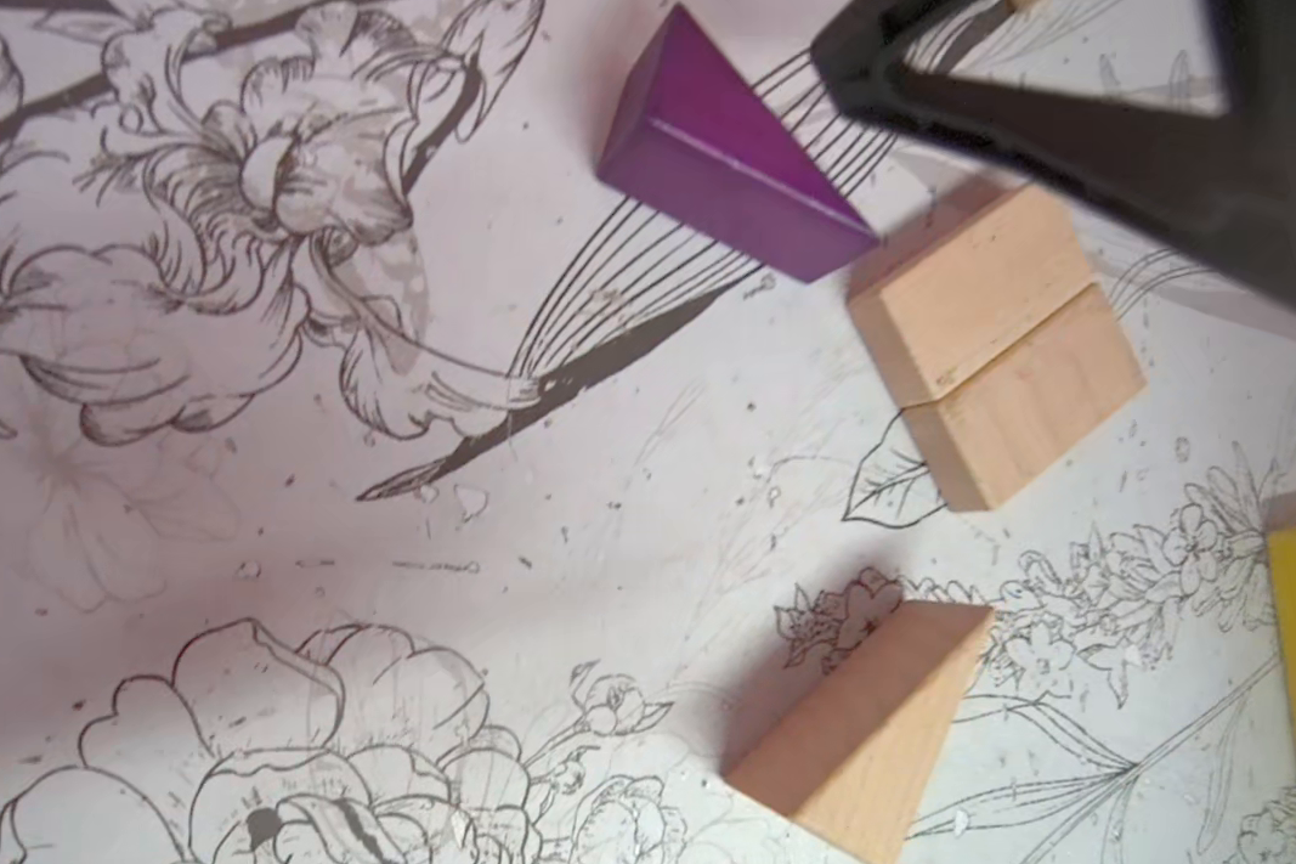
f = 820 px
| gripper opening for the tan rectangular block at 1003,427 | 3 centimeters. |
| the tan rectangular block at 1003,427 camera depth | 20 centimeters. |
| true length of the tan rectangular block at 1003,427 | 6 centimeters. |
